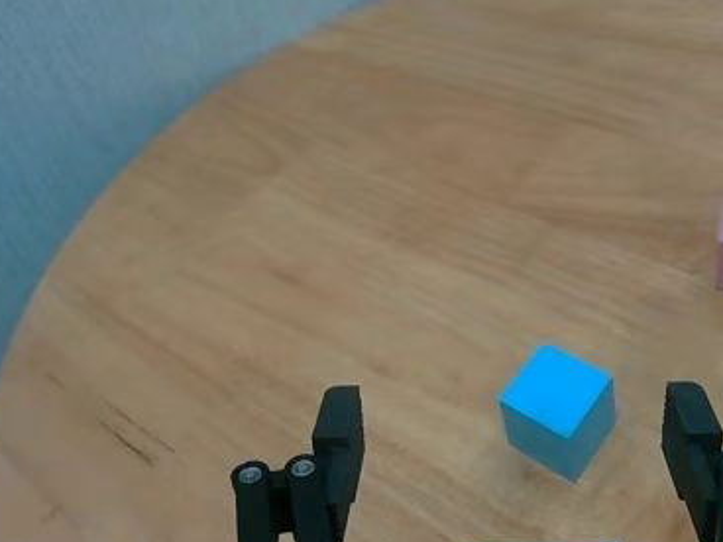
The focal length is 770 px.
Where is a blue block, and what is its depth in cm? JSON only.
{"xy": [558, 413], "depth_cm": 26.4}
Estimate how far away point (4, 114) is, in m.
0.461
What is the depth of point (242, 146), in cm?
47.1
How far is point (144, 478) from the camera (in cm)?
30.9
